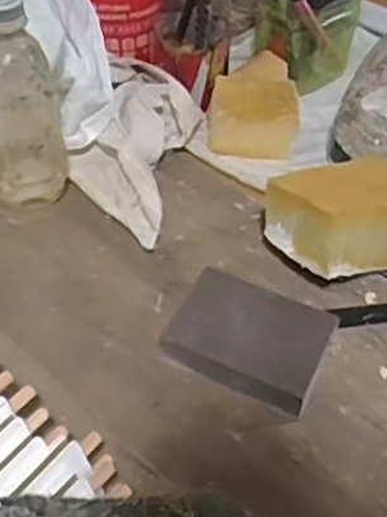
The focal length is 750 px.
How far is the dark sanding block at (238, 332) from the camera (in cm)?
49.4
